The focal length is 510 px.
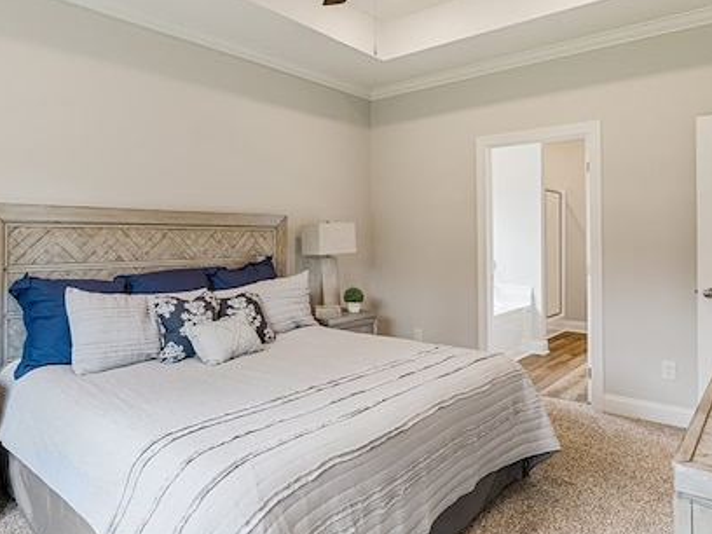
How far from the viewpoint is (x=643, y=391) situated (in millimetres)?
3672

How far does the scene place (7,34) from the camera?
8.98ft

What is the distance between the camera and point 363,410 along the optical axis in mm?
1915

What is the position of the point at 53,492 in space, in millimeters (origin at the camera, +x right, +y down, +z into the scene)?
(-1200, 893, 2060)

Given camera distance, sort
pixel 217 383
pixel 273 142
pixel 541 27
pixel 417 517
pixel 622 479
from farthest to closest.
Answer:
pixel 273 142 > pixel 541 27 > pixel 622 479 > pixel 217 383 > pixel 417 517

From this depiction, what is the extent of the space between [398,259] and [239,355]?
2529 mm

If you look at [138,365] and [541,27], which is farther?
[541,27]

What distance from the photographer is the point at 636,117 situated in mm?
3600

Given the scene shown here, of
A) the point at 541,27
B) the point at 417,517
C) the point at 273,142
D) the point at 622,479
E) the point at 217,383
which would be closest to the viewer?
the point at 417,517

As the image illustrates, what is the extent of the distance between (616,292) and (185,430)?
3.21m

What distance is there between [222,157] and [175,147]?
1.28ft

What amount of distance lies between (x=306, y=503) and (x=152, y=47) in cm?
308

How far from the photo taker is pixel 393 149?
4940mm

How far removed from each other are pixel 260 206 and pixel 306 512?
296 cm

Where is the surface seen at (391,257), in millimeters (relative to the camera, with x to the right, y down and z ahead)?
(347, -98, 5016)

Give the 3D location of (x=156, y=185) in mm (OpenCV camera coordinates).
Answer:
(-1337, -545, 3423)

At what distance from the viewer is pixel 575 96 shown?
3849mm

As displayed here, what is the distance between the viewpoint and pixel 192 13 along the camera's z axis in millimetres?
3272

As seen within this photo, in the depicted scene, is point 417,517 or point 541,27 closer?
point 417,517

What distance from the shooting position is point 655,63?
3507mm

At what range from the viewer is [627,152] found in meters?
3.65

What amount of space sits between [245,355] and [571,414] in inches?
94.9
